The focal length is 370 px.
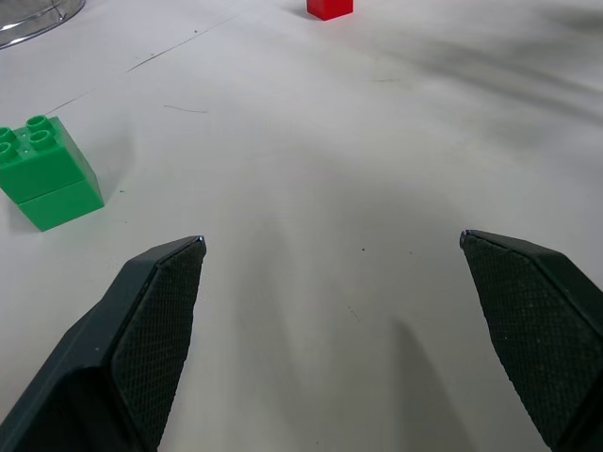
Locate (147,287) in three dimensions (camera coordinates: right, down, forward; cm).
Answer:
(-2.9, 1.2, 6.9)

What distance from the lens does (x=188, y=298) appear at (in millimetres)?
88

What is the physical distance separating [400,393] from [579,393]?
6.4 cm

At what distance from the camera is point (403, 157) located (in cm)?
19.3

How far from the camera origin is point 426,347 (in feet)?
0.411

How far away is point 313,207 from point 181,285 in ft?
0.330

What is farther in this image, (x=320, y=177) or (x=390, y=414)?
(x=320, y=177)

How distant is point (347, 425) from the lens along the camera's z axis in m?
0.113

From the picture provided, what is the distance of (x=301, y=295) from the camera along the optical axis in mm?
145

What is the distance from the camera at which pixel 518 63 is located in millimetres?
243

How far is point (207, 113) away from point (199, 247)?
0.547ft

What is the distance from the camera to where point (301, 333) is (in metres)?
0.135

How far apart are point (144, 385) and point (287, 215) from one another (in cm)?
11.7

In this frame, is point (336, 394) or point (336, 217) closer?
point (336, 394)

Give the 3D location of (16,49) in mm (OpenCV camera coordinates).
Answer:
(-288, -174, 368)

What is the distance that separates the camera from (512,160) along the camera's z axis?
0.184 m

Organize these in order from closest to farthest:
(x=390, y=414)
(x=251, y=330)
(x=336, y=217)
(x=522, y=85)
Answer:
(x=390, y=414), (x=251, y=330), (x=336, y=217), (x=522, y=85)

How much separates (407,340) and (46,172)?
0.562 ft

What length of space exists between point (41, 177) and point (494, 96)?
246mm

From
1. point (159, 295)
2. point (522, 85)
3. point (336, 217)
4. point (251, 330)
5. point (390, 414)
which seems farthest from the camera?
point (522, 85)

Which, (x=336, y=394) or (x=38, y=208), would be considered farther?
(x=38, y=208)

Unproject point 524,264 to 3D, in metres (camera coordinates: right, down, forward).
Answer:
(0.044, 0.008, 0.075)

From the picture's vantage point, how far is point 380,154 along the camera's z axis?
0.646 ft
